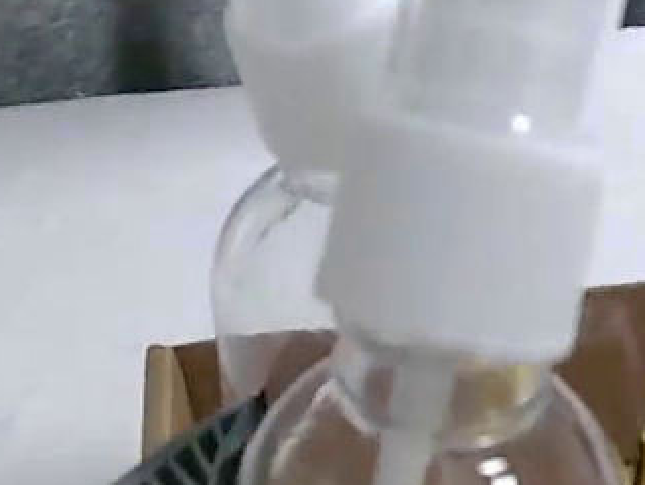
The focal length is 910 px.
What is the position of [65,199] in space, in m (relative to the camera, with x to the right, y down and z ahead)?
(-0.088, -0.015, 0.317)

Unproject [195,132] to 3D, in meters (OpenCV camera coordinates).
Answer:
(-0.048, -0.042, 0.348)

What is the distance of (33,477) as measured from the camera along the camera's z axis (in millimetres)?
219

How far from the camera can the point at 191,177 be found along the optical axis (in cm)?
32.2

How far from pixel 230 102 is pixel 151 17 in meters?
0.059

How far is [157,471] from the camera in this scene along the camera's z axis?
106 millimetres

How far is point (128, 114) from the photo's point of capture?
364mm

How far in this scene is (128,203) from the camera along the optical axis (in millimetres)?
311

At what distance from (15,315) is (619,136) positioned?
0.210 m

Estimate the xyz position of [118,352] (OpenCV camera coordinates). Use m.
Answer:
(-0.055, 0.030, 0.252)

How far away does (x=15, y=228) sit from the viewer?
305 millimetres

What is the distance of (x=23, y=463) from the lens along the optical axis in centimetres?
22.3

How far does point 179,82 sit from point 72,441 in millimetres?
213

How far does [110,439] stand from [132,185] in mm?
116

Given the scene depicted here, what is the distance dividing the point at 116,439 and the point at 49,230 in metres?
0.100

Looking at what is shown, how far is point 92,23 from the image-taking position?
1.286ft

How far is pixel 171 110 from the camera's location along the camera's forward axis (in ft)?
1.197
